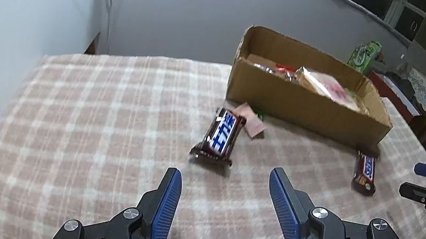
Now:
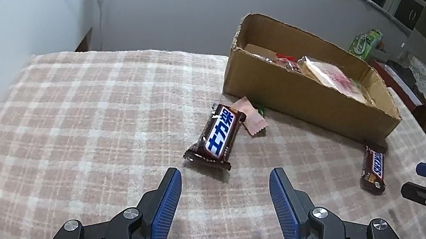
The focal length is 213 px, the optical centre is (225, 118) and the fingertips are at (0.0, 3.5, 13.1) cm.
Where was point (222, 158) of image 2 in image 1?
[224, 155]
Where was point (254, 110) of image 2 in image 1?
[254, 115]
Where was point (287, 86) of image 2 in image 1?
[285, 94]
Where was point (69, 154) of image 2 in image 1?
[84, 148]
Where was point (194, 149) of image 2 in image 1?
[199, 146]
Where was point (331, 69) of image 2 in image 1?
[327, 79]
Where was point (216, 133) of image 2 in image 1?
[219, 134]
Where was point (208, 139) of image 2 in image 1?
[212, 139]
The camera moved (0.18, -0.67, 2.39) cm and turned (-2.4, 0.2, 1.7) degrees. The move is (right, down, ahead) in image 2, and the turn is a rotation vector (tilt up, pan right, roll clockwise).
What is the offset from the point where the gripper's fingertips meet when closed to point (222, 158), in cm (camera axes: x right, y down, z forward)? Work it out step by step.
Match in image 1: (224, 155)
Lens distortion: small
Without the rotation = (224, 155) rotated by (2.4, -0.2, -1.7) degrees = (224, 146)
Parallax in y = 146 − 158 = -12 px
Pixels from centre = 146 − 118 = 28 px
Depth = (focal length × move down − pixels from centre × move ahead) / parallax = (213 × (-0.67) − 28 × 2.39) / (-12) = (-142.71 − 66.92) / (-12) = -209.63 / (-12) = 17.5 cm
Right of the camera = (x − centre x) × depth / focal length = (222 − 225) × 17.5 / 213 = -0.2 cm
Down from the camera = (y − centre y) × depth / focal length = (158 − 118) × 17.5 / 213 = 3.3 cm
From the fingertips = (right, down, depth) − fingertips = (-0.2, 3.3, 17.5) − (0.0, 3.5, 13.1) = (-0.2, -0.2, 4.4) cm
If I closed now, would that point be between the fingertips? no
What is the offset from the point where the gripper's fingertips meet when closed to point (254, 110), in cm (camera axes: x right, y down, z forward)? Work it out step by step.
Match in image 1: (254, 115)
Lens distortion: small
Without the rotation = (254, 115) rotated by (2.4, -0.2, -1.7) degrees = (253, 105)
Parallax in y = 105 − 110 = -5 px, too small to triangulate
Depth by eye ≈ 23.4 cm
Right of the camera = (x − centre x) × depth / focal length = (254 − 225) × 23.4 / 213 = 3.2 cm
Down from the camera = (y − centre y) × depth / focal length = (110 − 118) × 23.4 / 213 = -0.9 cm
From the fingertips = (right, down, depth) − fingertips = (3.2, -0.9, 23.4) − (0.0, 3.5, 13.1) = (3.2, -4.4, 10.3) cm
If I closed now, would that point be between the fingertips? no
